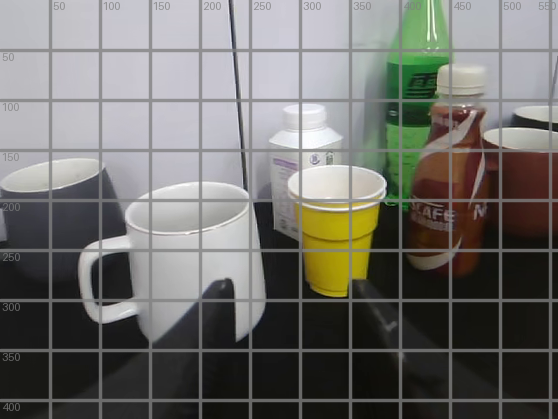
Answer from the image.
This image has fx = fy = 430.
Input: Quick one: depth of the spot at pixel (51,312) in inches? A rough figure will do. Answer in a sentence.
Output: The spot at pixel (51,312) is at a depth of 12 inches.
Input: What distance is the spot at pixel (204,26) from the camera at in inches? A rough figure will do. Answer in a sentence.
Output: Measured from the camera, the spot at pixel (204,26) is 16 inches away.
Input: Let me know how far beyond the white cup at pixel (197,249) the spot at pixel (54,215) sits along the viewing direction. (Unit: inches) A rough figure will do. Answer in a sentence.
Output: Along the optical axis, the spot at pixel (54,215) is offset behind the white cup at pixel (197,249) by 3 inches.
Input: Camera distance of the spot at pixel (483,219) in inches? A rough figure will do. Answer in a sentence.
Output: From the viewpoint of this photo, the spot at pixel (483,219) is 13 inches away.
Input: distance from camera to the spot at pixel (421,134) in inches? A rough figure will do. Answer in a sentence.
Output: The spot at pixel (421,134) is at a depth of 16 inches.
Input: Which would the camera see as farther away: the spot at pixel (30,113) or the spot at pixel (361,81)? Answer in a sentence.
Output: Ranking the spot at pixel (30,113) and the spot at pixel (361,81) by depth, the farther comes out as the spot at pixel (361,81).
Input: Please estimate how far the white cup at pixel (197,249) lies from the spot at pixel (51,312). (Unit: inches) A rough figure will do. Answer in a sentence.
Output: The real-world distance between the white cup at pixel (197,249) and the spot at pixel (51,312) is approximately 6 inches.
